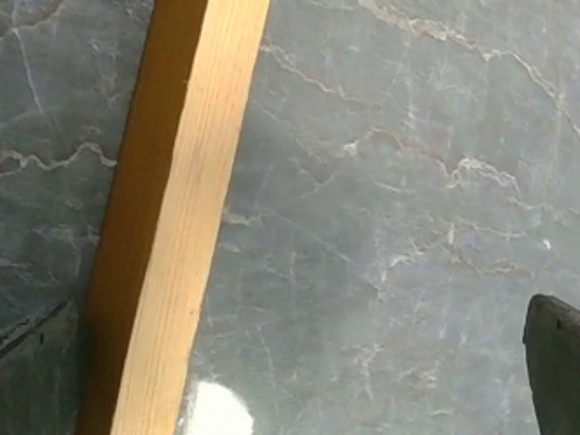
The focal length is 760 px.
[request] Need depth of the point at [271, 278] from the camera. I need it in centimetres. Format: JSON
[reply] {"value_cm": 19.1}
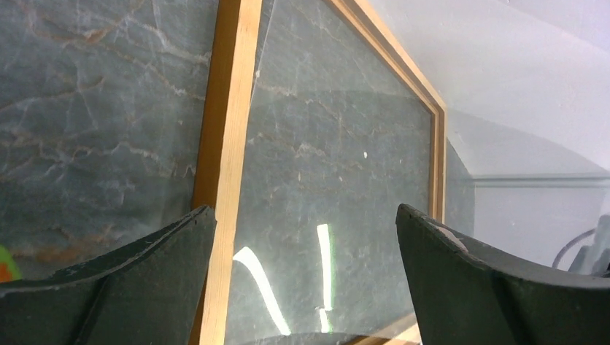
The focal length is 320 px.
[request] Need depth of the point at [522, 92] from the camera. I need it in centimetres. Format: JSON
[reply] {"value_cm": 47.9}
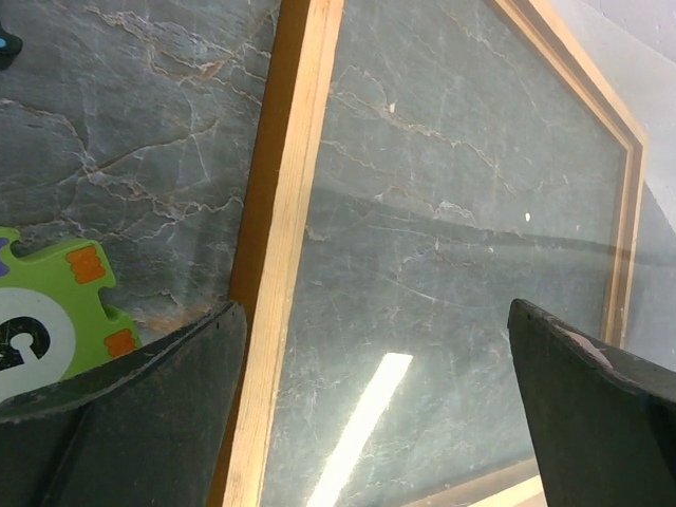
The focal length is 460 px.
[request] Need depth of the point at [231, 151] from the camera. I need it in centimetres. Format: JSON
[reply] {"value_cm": 17.2}
